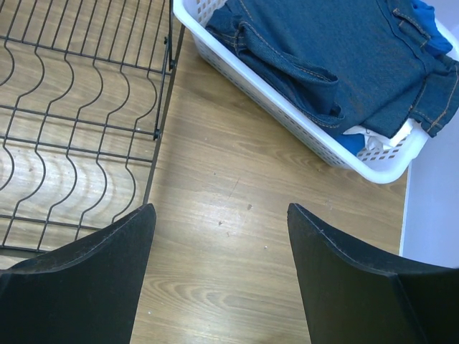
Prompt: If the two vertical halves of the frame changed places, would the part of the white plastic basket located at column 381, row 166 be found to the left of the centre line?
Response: Yes

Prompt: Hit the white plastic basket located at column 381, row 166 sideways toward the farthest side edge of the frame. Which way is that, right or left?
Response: Left

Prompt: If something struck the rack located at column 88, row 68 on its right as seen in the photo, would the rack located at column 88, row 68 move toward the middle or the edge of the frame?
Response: The edge

